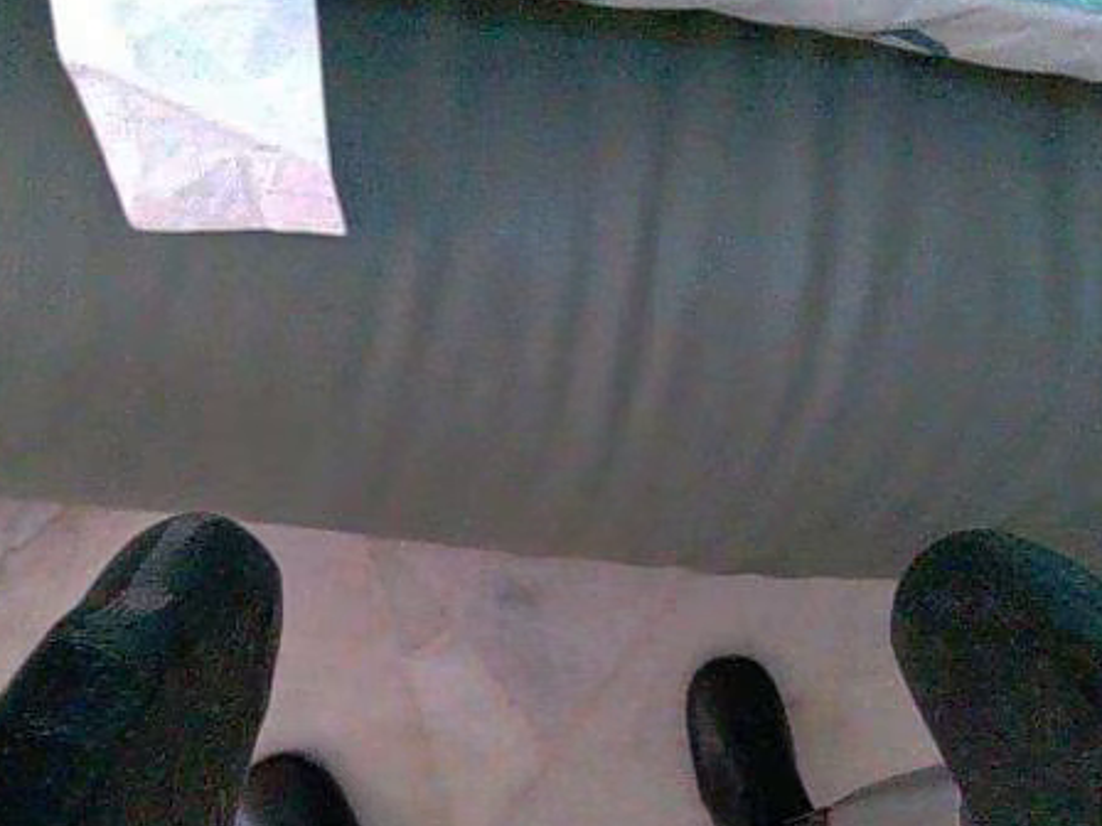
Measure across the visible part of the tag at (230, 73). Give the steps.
Physical span ~ 4.3 cm
Edges: (76, 92), (320, 62)
Apparent span = sqrt((320 - 76)**2 + (92 - 62)**2) = 246 px
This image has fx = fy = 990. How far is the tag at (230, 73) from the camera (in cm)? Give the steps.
Depth = focal length * physical span / apparent span = 990 * 4.3 / 246 = 17.3 cm
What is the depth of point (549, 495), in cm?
26.1
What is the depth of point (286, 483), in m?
0.256
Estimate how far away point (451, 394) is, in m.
0.238
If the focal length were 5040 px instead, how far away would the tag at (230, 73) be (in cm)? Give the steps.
Depth = focal length * physical span / apparent span = 5040 * 4.3 / 246 = 88.1 cm
